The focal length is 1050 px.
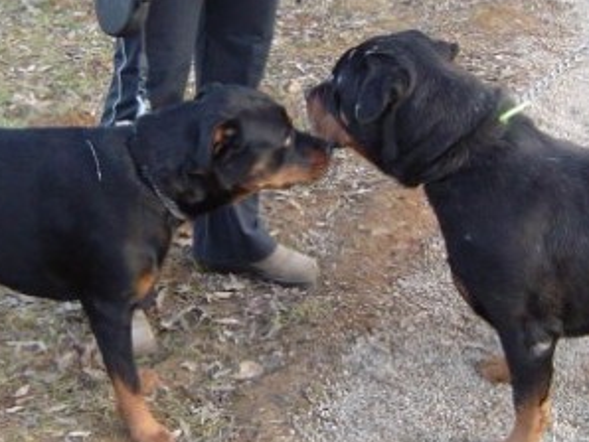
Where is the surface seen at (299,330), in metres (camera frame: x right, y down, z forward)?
(0.02, 0.45, 4.39)

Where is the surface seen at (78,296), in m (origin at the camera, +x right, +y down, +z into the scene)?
(-0.75, 0.26, 3.62)

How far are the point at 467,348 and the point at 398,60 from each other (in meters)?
1.45

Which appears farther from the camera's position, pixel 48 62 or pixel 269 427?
pixel 48 62

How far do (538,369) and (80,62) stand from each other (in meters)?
4.30

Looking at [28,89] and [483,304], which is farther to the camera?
[28,89]

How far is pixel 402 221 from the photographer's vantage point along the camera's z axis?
511cm

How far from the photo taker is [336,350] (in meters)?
4.27

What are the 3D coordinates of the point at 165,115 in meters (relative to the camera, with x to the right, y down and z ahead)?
(-0.44, -0.36, 3.55)

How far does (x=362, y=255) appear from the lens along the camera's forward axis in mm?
4877

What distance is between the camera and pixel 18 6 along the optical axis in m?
8.03

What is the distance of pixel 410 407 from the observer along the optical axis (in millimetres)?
3971

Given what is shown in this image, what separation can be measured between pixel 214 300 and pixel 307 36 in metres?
3.22

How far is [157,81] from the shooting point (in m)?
3.95

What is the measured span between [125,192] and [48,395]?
102 cm

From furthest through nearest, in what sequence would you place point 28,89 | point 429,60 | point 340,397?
point 28,89 > point 340,397 > point 429,60

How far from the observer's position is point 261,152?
3.53 m

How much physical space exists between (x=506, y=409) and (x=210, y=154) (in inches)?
59.0

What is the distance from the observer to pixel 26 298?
457 centimetres

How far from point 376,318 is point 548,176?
1313 millimetres

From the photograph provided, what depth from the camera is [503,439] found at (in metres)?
3.81

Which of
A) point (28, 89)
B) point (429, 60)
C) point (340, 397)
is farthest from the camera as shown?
point (28, 89)
